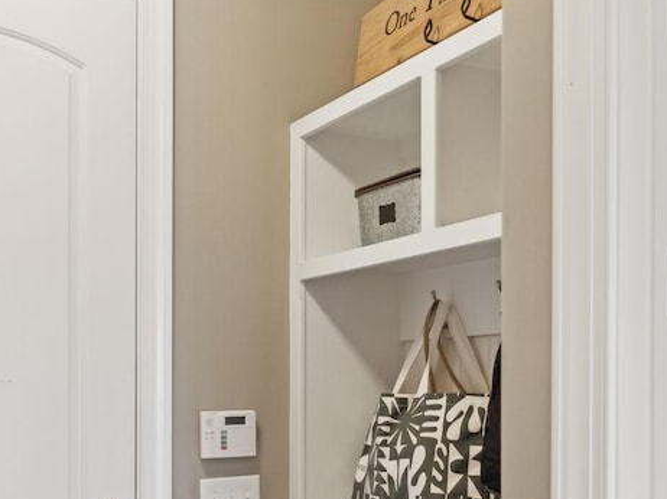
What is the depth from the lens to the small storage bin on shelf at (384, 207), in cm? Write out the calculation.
Edge pixels: (419, 168), (361, 245)
Real size across the line of sight: about 21.8 cm
Apparent size = sqrt((419 - 361)^2 + (245 - 168)^2) = 96 px
Focal length: about 940 px
Distance from the camera = focal length * real size / apparent size = 940 * 21.8 / 96 = 213.5 cm
